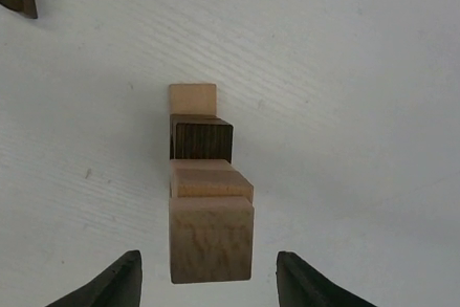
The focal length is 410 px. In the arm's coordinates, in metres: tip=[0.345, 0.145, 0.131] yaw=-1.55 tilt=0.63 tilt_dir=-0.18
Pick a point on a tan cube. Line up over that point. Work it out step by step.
Tan cube: pixel (210, 227)
Going straight down, the gripper lands at: (213, 249)
Error right in the image ≈ -0.002 m
Error up in the image ≈ 0.009 m
Image right, in the arm's axes = (cos(yaw), sin(yaw)) = (cos(-1.55), sin(-1.55)) = (0.021, -1.000)
Image up, in the arm's axes = (-sin(yaw), cos(yaw)) = (1.000, 0.021)
Move = error right × image right + error up × image up = -0.002 × (0.021, -1.000) + 0.009 × (1.000, 0.021) = (0.009, 0.002) m
Target = tip + move = (0.345, 0.145) + (0.009, 0.002) = (0.354, 0.147) m
Distance to move = √(0.009² + 0.002²) = 0.009 m
Lined up to begin with (within 0.02 m)? 0.009 < 0.02, so yes
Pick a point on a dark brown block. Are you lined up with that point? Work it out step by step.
Dark brown block: pixel (198, 136)
Going straight down, the gripper lands at: (213, 249)
Error right in the image ≈ 0.003 m
Error up in the image ≈ 0.033 m
Image right, in the arm's axes = (cos(yaw), sin(yaw)) = (cos(-1.55), sin(-1.55)) = (0.021, -1.000)
Image up, in the arm's axes = (-sin(yaw), cos(yaw)) = (1.000, 0.021)
Move = error right × image right + error up × image up = 0.003 × (0.021, -1.000) + 0.033 × (1.000, 0.021) = (0.033, -0.002) m
Target = tip + move = (0.345, 0.145) + (0.033, -0.002) = (0.378, 0.143) m
Distance to move = √(0.033² + (-0.002)²) = 0.033 m
Lined up (within 0.02 m)? 0.033 ≥ 0.02, so no
